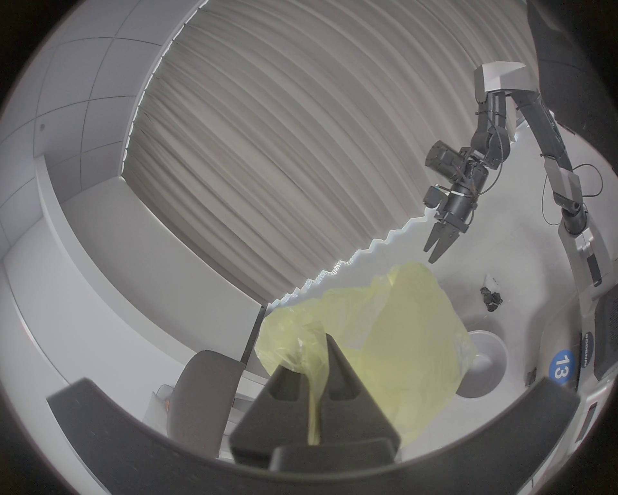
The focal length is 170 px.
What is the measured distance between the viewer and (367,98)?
848mm

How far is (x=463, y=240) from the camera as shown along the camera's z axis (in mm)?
833

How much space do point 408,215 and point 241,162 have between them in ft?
4.936

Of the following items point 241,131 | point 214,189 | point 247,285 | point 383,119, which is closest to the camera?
point 383,119

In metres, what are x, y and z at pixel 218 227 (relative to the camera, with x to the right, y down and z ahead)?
(-0.951, -0.216, 1.598)

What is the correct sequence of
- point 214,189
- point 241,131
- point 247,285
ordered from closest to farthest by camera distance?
point 241,131
point 214,189
point 247,285

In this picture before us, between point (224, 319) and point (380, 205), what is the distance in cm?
202.7

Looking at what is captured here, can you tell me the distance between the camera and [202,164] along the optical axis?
4.175ft

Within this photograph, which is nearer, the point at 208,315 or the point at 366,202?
the point at 366,202

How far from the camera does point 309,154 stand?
1.164m

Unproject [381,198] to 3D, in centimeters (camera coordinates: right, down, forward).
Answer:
(56.8, -39.9, 123.1)

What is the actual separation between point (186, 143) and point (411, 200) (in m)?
2.063

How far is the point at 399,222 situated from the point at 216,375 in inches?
61.85

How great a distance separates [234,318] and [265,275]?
687mm

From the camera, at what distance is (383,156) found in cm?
105.9

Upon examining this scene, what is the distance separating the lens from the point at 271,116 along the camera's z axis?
1.033 m

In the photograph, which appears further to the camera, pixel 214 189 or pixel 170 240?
pixel 170 240

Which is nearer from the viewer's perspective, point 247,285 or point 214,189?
point 214,189

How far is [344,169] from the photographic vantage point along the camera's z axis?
120.6 cm

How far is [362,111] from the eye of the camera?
3.052 ft

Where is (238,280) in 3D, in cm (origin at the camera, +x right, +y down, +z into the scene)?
(-89.8, 41.0, 200.0)

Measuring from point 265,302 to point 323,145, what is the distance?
1951 millimetres

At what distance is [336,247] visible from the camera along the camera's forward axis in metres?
1.548
